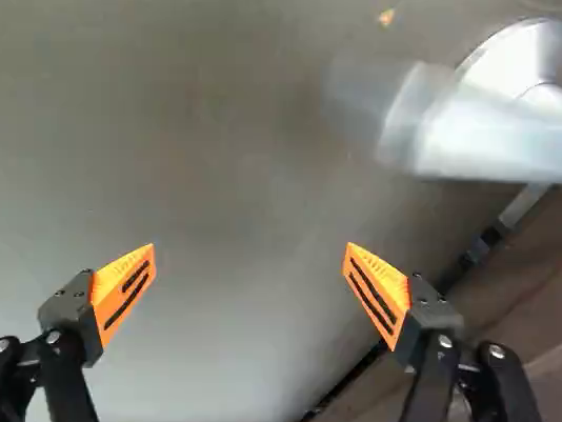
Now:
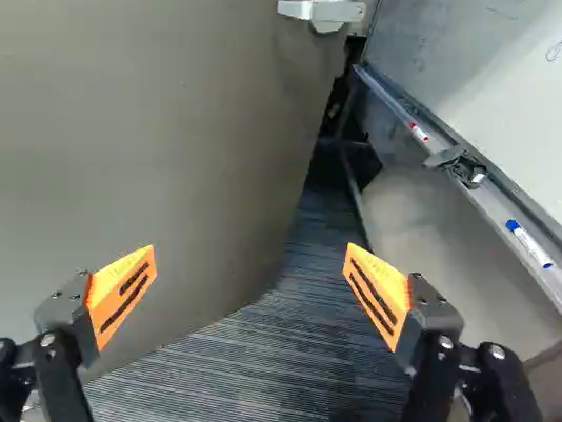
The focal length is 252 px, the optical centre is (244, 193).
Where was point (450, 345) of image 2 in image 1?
on the gripper
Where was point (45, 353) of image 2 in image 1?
on the gripper
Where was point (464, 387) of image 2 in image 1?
on the gripper
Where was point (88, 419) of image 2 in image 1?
on the gripper
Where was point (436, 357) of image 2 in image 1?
on the gripper
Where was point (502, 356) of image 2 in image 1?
on the gripper
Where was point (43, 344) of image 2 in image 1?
on the gripper
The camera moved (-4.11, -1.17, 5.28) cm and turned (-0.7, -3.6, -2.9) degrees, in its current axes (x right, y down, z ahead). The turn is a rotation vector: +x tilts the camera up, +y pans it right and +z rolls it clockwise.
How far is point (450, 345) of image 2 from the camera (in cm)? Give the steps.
Same point in image 1: it moves with the camera, so can't triangulate
Estimated depth ≈ 10.2 cm
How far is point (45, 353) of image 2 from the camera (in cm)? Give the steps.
Same point in image 1: it moves with the camera, so can't triangulate
Estimated depth ≈ 9.7 cm
